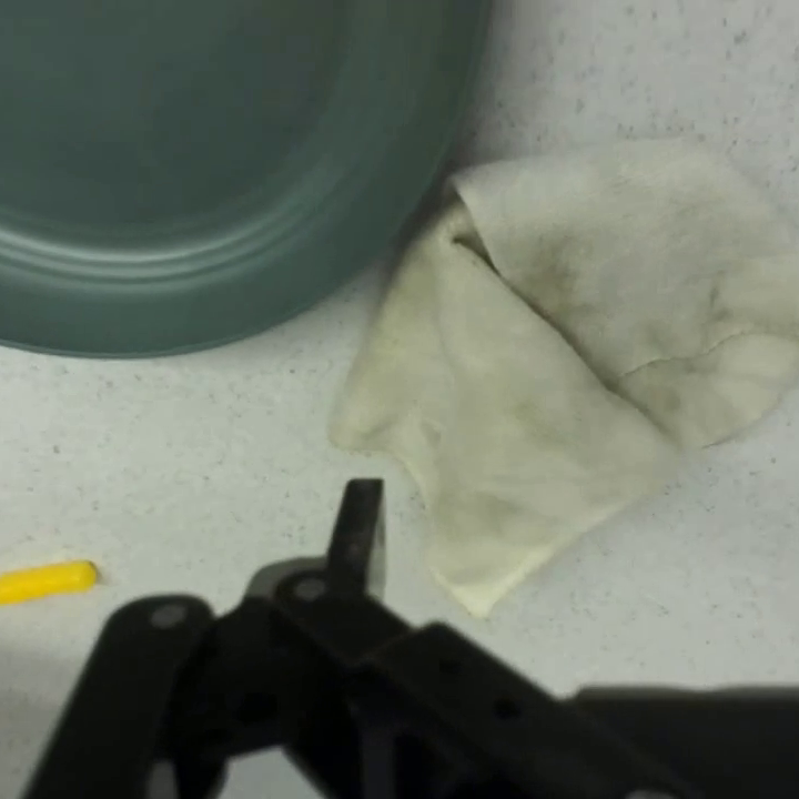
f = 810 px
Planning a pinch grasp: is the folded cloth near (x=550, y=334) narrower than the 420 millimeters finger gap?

yes

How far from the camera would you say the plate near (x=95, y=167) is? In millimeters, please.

The plate near (x=95, y=167) sits about 275 millimeters away.

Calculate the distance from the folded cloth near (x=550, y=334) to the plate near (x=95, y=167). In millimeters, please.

About 165 millimeters, straight-line.

